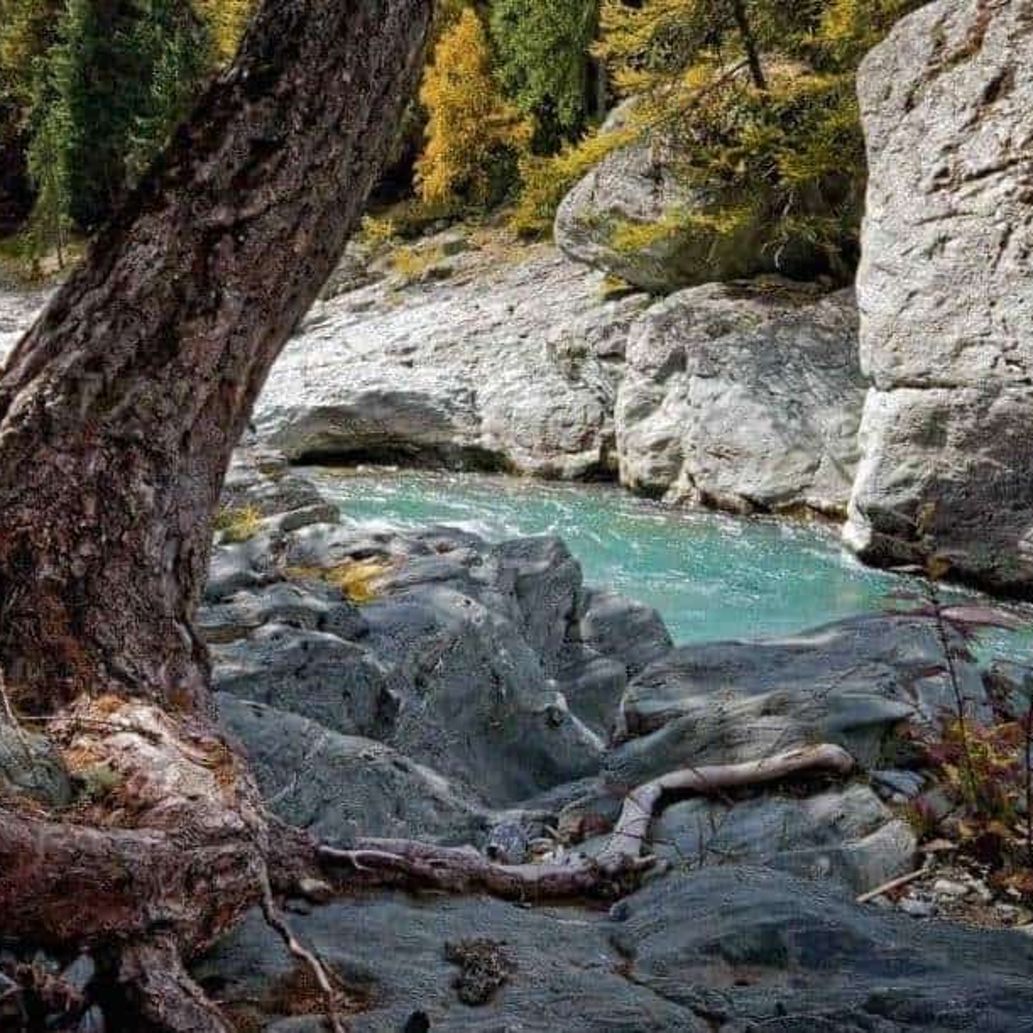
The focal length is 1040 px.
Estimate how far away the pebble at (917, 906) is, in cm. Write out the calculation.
Opposite edges: (897, 906), (937, 909)
Physical span ≈ 13.0 cm
Span in the image = √((937 - 897)² + (909 - 906)²) = 40 px
Depth = focal length · physical span / span in the image = 1040 · 13.0 / 40 = 338.0 cm
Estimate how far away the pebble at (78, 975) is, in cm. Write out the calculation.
Opposite edges: (80, 950), (80, 1001)
Physical span ≈ 9.4 cm
Span in the image = 1001 - 950 = 51 px
Depth = focal length · physical span / span in the image = 1040 · 9.4 / 51 = 191.7 cm
